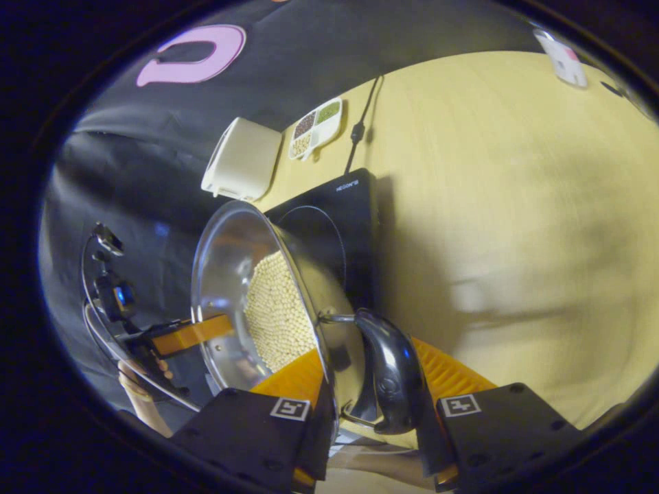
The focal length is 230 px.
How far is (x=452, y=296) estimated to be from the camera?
0.653 ft

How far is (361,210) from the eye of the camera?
246 mm

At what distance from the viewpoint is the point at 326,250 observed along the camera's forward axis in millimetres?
275

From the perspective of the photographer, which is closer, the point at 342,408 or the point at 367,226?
the point at 342,408

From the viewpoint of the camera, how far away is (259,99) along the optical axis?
0.42 meters

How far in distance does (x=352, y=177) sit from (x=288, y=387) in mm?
253

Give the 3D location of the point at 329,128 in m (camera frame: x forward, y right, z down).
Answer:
(0.389, -0.010, -0.271)

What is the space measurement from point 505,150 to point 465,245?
14.4 centimetres

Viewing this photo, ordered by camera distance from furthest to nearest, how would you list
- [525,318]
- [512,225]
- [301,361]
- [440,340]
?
[440,340] → [512,225] → [525,318] → [301,361]

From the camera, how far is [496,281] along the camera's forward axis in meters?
0.17

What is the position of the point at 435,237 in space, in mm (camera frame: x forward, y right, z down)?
(225, 118, -13)

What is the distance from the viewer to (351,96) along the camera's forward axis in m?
0.40

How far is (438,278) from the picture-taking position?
21.5cm

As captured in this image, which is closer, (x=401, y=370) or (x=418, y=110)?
(x=401, y=370)

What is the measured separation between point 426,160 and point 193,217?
37.94 inches

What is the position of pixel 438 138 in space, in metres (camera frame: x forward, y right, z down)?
(0.236, 0.139, -0.170)

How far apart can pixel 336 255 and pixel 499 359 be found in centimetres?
22.8

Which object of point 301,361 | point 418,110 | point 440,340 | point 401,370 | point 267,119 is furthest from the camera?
point 267,119

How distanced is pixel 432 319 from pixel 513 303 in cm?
9.2

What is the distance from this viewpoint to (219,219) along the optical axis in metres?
0.25

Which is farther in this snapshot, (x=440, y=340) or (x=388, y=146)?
(x=388, y=146)

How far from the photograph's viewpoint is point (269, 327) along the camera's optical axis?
10.41 inches

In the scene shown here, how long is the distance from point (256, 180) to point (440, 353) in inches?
22.07
